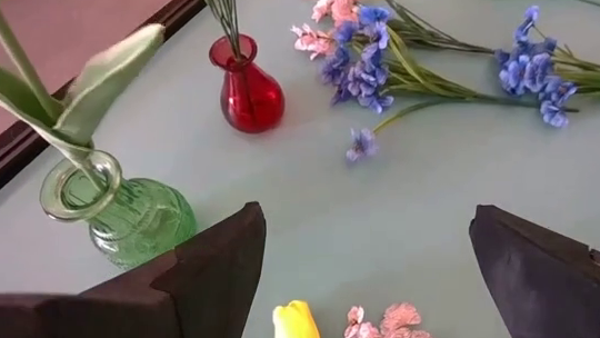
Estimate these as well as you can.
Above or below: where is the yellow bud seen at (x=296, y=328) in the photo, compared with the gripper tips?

below

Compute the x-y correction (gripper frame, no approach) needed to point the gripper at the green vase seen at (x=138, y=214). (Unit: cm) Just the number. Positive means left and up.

[15.8, -7.6]

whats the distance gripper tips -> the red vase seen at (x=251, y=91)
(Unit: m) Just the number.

0.276

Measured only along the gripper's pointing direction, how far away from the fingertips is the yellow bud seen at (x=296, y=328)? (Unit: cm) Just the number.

11.8

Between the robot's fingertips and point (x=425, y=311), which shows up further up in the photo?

the robot's fingertips

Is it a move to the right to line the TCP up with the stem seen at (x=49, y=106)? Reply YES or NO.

NO

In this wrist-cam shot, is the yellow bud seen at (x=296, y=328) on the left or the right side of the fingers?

left

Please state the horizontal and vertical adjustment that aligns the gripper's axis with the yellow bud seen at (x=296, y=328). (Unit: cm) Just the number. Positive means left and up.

[4.3, -16.4]

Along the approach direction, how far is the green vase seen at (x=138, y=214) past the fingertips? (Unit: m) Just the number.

0.137

